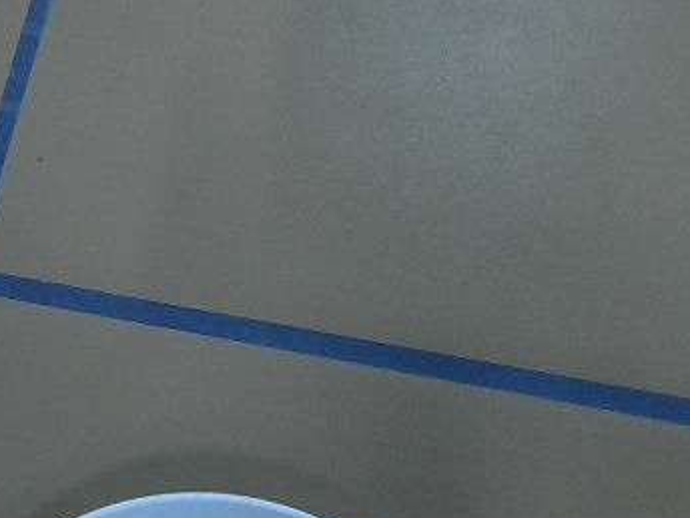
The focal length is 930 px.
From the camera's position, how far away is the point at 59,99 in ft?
1.303

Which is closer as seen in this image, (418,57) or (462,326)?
(462,326)

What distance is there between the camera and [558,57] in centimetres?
39.6

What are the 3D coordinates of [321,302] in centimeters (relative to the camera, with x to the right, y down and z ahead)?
(-0.9, 1.7, 37.6)

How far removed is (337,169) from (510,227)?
0.074 metres

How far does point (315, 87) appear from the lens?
1.298 ft

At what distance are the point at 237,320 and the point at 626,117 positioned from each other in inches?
7.07

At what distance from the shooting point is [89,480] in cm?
36.2

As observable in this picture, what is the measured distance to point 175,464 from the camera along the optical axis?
1.191 ft

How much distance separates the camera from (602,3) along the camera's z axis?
0.401 meters

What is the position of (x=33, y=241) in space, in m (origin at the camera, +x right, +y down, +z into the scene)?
(-0.132, -0.007, 0.383)

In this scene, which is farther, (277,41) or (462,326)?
(277,41)

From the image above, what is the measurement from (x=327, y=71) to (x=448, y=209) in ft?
0.260

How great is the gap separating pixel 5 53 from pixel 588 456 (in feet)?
0.976

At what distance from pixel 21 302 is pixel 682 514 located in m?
0.270

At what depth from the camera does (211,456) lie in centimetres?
36.3

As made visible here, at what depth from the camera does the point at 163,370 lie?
0.371 m

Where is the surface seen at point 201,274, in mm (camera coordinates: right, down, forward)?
(-59, 6, 379)

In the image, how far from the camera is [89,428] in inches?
14.42

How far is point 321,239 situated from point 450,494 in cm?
11.1
